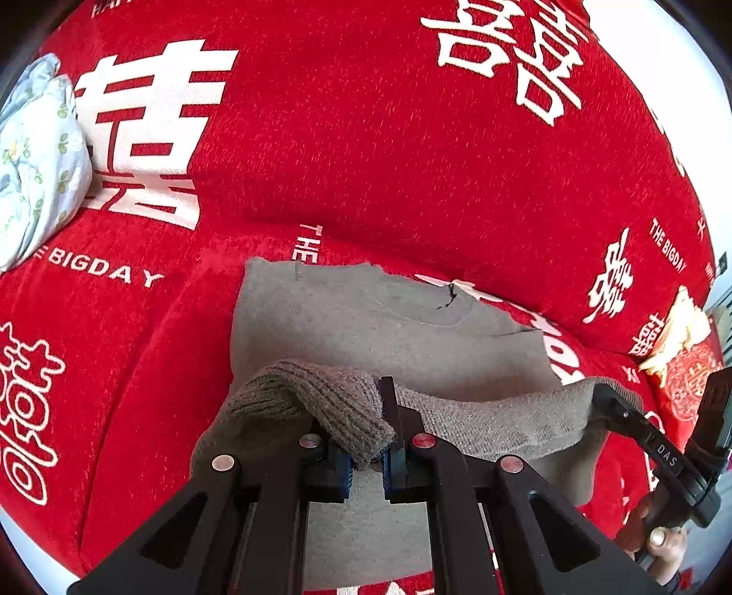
Judging from the image, how far is the spot at pixel [488, 162] from the spot at pixel [210, 170] in millimeters? Answer: 346 millimeters
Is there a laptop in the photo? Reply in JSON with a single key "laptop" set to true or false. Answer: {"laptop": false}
how far away is the spot at pixel [524, 423] from the grey knitted sweater at [389, 330]
Answer in millimeters. Answer: 180 millimeters
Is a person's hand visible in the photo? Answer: Yes, part of a hand shows near the right edge.
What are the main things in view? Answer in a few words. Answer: Grey sweater, red blanket with white characters, light patterned cloth, black grippers, part of a hand
What is the true 3D distance from the spot at pixel [366, 144] to the spot at pixel [217, 377] in millimeters? Answer: 284 millimeters
